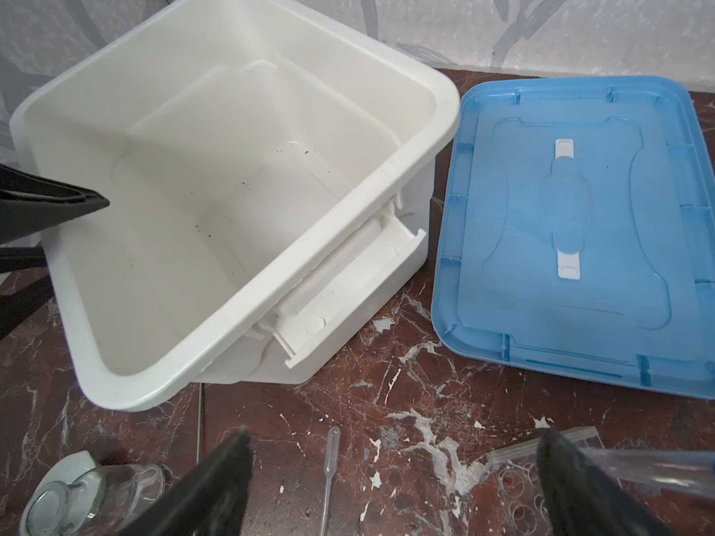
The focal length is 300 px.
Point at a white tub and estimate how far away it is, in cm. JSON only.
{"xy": [257, 132], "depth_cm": 38.3}
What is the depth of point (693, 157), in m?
0.309
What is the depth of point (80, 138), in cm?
26.8
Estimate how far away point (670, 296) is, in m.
0.263
